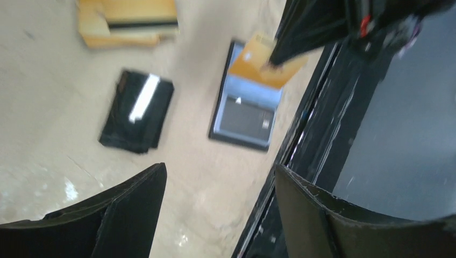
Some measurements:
The sideways correction needed to align the end effector with the plain black pouch near (133, 126) is 115mm to the left.
The sideways correction needed to align the end effector with the gold credit card near (250, 68) is 29mm to the right.
From the viewpoint of this photo, the plain black pouch near (133, 126) is 289mm away.
The depth of the gold credit card near (250, 68) is 245mm.
